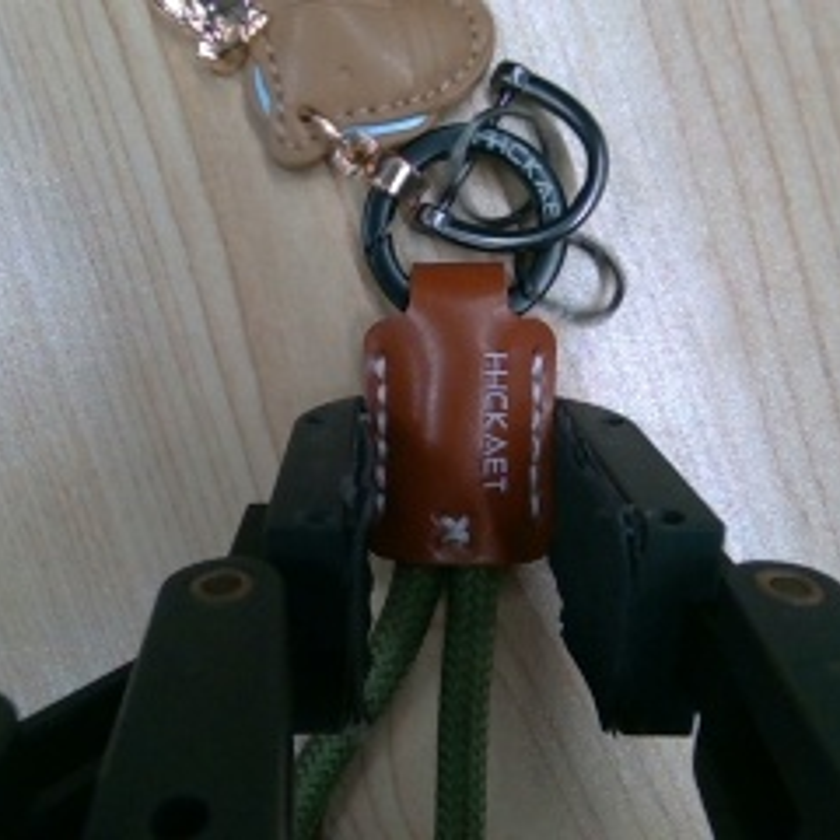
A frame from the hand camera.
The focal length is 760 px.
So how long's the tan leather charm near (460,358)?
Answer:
34 mm.
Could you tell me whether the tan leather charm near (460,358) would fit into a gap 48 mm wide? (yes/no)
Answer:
Yes.
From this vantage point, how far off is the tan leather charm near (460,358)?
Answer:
85 mm.
